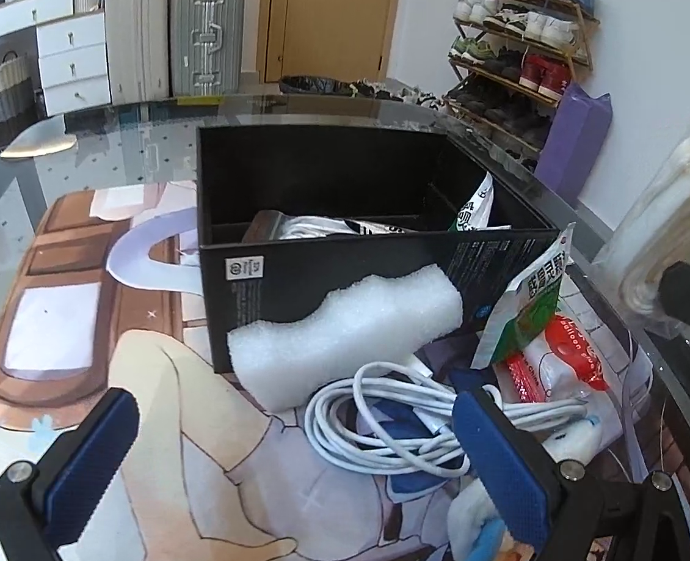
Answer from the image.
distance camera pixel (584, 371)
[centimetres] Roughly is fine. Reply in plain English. The camera sees pixel (584, 371) at a depth of 17 centimetres.
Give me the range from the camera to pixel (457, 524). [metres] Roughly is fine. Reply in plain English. Looking through the camera, pixel (457, 524) is about 0.11 metres away.
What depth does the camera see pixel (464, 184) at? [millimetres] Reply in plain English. The estimated depth of pixel (464, 184) from the camera is 238 millimetres.
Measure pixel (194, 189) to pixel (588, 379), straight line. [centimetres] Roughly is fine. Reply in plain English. The segment joining pixel (194, 189) and pixel (588, 379) has a length of 30 centimetres.
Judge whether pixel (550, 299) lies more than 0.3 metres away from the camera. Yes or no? No.
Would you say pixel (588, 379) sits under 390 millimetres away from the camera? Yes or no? Yes.
